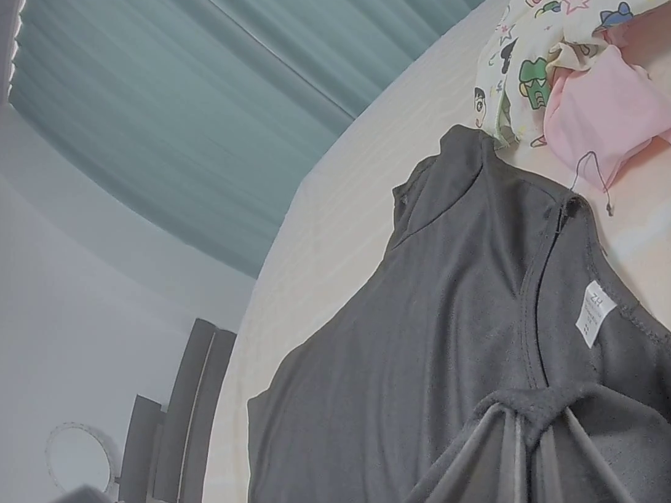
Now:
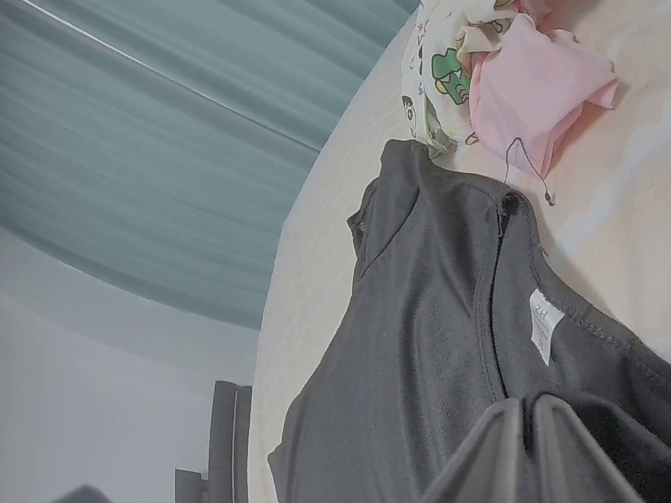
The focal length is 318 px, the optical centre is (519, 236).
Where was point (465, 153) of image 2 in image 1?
[527, 153]
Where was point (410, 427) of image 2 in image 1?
[435, 389]
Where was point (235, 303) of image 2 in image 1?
[235, 246]
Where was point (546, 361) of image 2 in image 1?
[589, 344]
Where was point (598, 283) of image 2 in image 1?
[644, 286]
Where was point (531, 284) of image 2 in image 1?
[585, 277]
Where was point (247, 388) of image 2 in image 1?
[228, 332]
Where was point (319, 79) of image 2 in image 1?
[368, 49]
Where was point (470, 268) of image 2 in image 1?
[522, 255]
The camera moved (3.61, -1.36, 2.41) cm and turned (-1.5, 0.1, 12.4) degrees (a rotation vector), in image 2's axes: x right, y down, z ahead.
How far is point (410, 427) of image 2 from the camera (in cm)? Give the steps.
Same point in image 1: (435, 389)
Lens distortion: too large to triangulate
Depth by eye ≈ 18.4 cm
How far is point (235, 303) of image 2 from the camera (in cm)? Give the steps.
Same point in image 1: (235, 246)
Lens distortion: too large to triangulate
Depth by eye ≈ 171.6 cm
